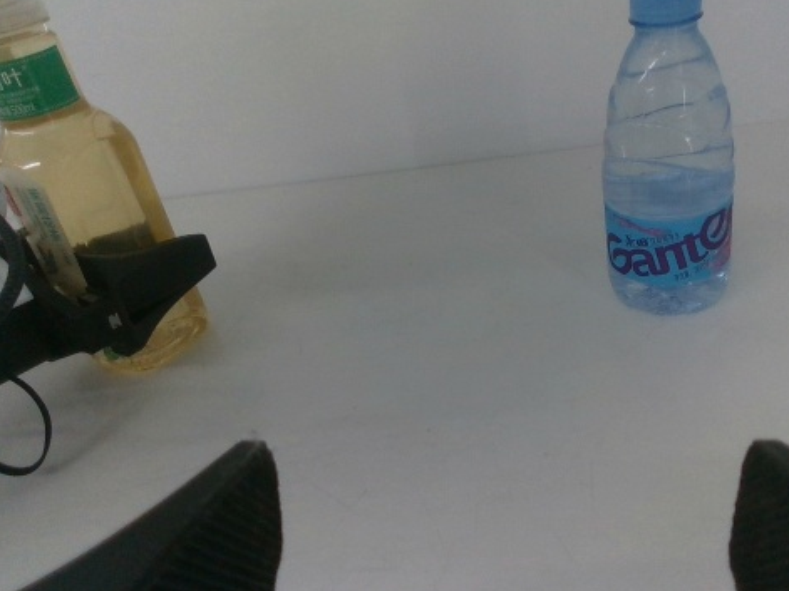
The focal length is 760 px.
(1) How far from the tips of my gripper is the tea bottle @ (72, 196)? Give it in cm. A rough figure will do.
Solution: Approximately 33 centimetres.
